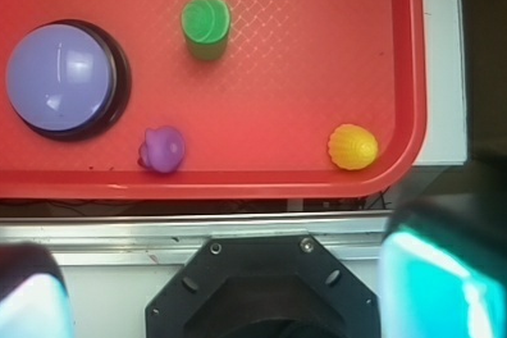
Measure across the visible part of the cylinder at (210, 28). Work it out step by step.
Actual size: about 2.8 cm
Endpoints: (182, 28), (229, 28)
Apparent size = 229 - 182 = 47 px
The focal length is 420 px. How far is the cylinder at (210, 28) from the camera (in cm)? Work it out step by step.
Distance from the camera = focal length * actual size / apparent size = 420 * 2.8 / 47 = 25.0 cm
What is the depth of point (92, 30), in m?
0.286
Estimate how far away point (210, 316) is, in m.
0.227
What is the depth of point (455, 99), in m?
0.305
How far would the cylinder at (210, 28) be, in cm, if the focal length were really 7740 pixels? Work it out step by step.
Distance from the camera = focal length * actual size / apparent size = 7740 * 2.8 / 47 = 461.1 cm
